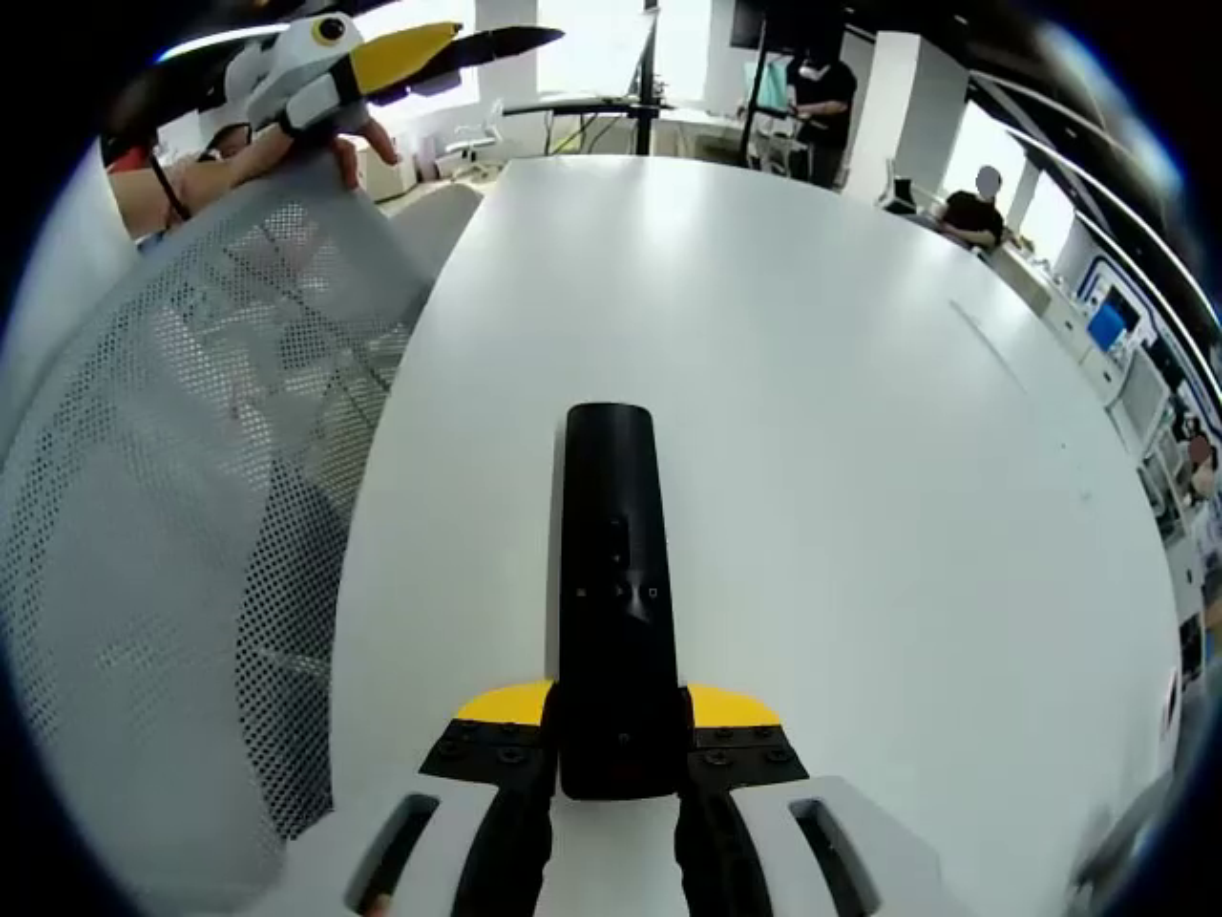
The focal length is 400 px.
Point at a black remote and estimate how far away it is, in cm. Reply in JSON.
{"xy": [621, 702], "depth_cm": 10.3}
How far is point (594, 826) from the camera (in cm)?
9.7
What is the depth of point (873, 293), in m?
0.29
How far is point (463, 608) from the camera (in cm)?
13.6
